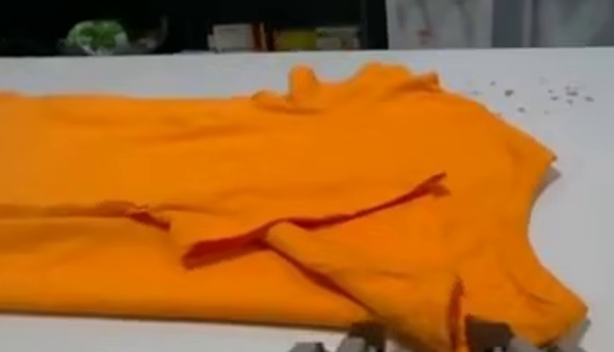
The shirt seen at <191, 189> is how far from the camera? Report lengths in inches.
15.3 in or so.
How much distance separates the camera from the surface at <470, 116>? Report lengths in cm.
Depth: 43.4 cm.
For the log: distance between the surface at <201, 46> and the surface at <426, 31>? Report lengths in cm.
Estimated: 95.1 cm.
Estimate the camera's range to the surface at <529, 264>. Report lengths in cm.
25.8 cm.
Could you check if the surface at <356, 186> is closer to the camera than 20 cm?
No.
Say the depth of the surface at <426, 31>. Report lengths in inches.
Close to 62.8 in.
